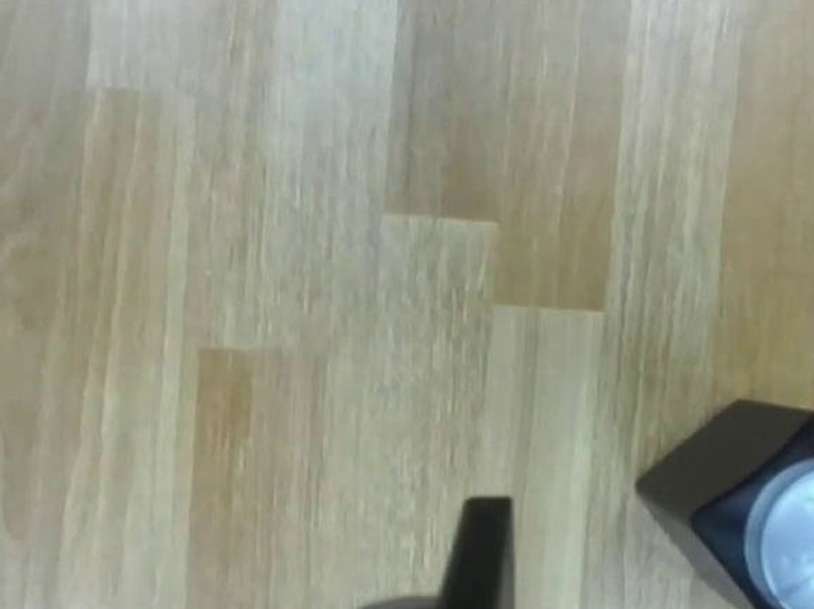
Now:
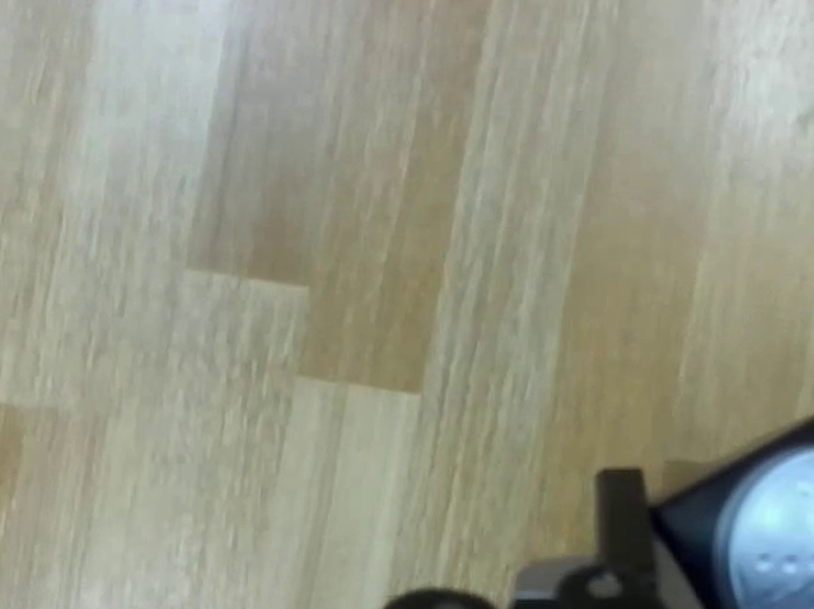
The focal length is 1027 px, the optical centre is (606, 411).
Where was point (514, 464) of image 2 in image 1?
[689, 367]
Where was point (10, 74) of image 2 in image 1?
[203, 40]
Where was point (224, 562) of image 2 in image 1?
[443, 476]
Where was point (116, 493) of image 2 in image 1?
[341, 423]
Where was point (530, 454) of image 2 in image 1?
[701, 357]
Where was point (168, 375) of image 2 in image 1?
[377, 313]
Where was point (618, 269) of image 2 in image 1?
[766, 185]
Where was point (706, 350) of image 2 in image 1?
out of view
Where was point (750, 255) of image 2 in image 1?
out of view
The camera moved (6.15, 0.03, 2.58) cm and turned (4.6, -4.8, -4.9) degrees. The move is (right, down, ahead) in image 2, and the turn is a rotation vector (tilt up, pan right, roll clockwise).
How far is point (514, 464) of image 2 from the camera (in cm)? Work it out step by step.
Same point in image 1: (689, 367)
Lens distortion: small
With the camera's turn undone = (689, 367) rotated by (-4.6, 4.8, 4.9) degrees = (776, 460)
Parallax in x = 776 - 514 = 262 px
Pixels from centre = 776 - 606 = 170 px
Depth = (focal length · move right - pixels from centre · move ahead) / parallax = (1027 · 6.15 - 170 · 2.58) / 262 = (6316.05 - 438.6) / 262 = 5877.45 / 262 = 22.4 cm
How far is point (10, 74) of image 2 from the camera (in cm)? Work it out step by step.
Same point in image 1: (203, 40)
Lens distortion: small
With the camera's turn undone = (203, 40) rotated by (-4.6, 4.8, 4.9) degrees = (336, 112)
Parallax in x = 336 - 10 = 326 px
Pixels from centre = 336 - 606 = -270 px
Depth = (focal length · move right - pixels from centre · move ahead) / parallax = (1027 · 6.15 - (-270) · 2.58) / 326 = (6316.05 - (-696.6)) / 326 = 7012.65 / 326 = 21.5 cm
